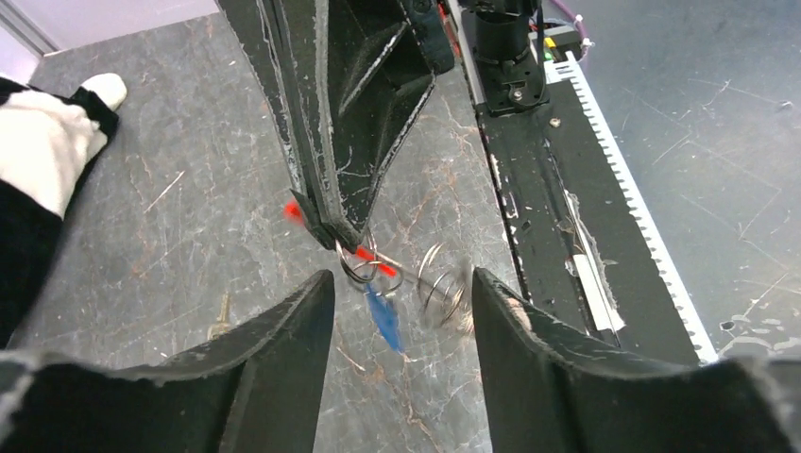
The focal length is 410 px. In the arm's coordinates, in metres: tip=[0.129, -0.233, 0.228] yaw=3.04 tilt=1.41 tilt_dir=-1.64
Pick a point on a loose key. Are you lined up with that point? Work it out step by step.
Loose key: pixel (222, 316)
Spot straight below the gripper: (401, 278)
Gap right in the picture ≈ -0.229 m
Gap up in the picture ≈ 0.069 m (measured parallel to the ground, though from here the point appears below the landing spot)
Picture right, in the arm's axes = (cos(yaw), sin(yaw)) = (cos(3.04), sin(3.04)) = (-0.995, 0.101)
Picture up, in the arm's axes = (-sin(yaw), cos(yaw)) = (-0.101, -0.995)
Move = gap right × picture right + gap up × picture up = -0.229 × (-0.995, 0.101) + 0.069 × (-0.101, -0.995) = (0.221, -0.092) m
Goal = tip + move = (0.129, -0.233) + (0.221, -0.092) = (0.350, -0.325) m
Distance to move = √(0.221² + (-0.092)²) = 0.239 m
Lined up (within 0.02 m)? 0.239 ≥ 0.02, so no
